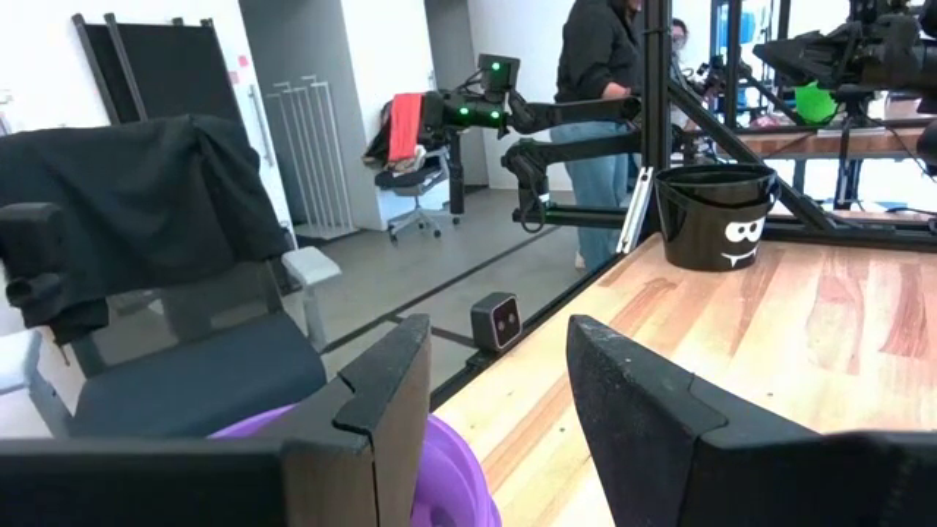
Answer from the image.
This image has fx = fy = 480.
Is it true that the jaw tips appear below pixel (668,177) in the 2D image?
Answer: yes
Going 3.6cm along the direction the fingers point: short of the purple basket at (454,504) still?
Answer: yes
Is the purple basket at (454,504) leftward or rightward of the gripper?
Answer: left
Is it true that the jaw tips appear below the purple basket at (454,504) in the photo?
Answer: no
